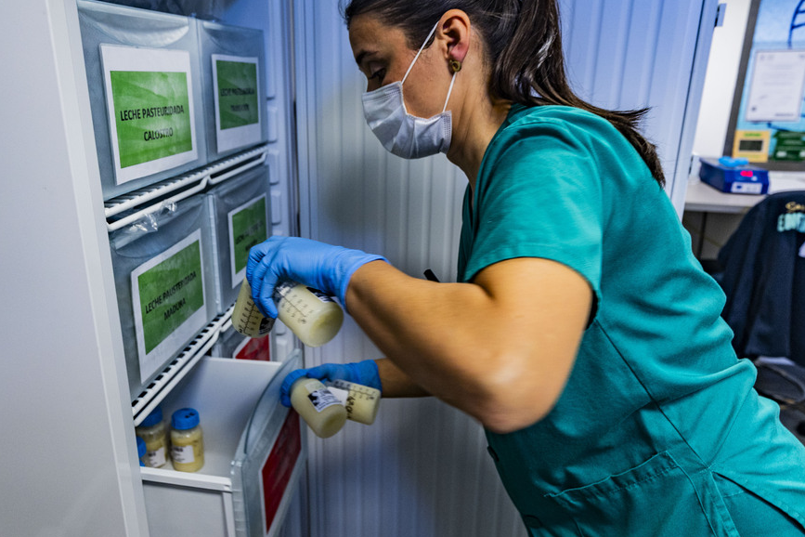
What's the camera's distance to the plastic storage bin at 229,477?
Roughly 83.3 centimeters from the viewpoint.
